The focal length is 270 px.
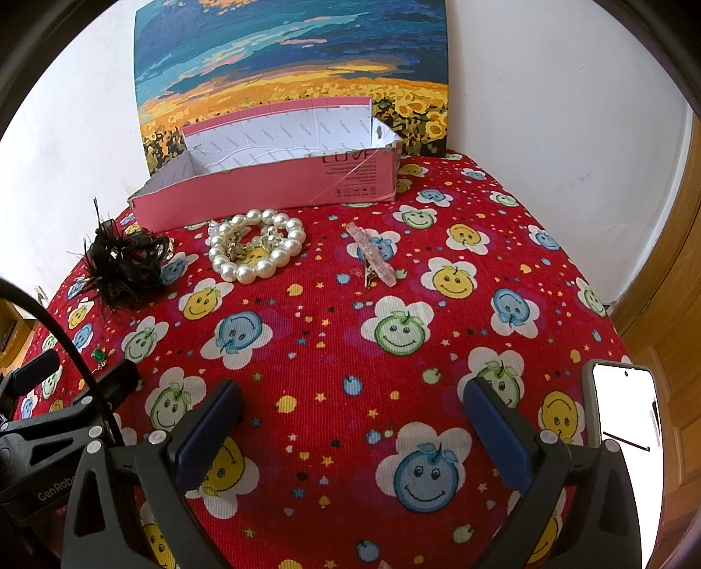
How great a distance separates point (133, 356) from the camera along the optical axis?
0.127 m

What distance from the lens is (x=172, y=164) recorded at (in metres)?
0.270

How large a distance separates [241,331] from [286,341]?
2.8 centimetres

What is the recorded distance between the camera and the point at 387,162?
20.5 cm

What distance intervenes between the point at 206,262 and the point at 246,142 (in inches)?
9.28

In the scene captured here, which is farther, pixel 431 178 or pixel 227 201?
pixel 431 178

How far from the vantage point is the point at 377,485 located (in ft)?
0.280

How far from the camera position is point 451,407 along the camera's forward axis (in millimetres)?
106

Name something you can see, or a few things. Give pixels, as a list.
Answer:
- black cable (65,345)

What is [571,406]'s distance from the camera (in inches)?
3.79

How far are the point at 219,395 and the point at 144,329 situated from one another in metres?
0.105

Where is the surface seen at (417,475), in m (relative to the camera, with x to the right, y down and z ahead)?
(0.026, 0.067, 0.087)

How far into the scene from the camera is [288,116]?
0.287 metres

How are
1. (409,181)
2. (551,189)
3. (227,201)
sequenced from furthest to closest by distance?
(551,189) → (409,181) → (227,201)

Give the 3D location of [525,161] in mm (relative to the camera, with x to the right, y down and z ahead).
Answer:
(327, -266, 374)

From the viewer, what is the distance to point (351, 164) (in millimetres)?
202

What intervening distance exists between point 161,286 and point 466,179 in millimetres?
335

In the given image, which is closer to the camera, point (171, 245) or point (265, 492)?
point (265, 492)
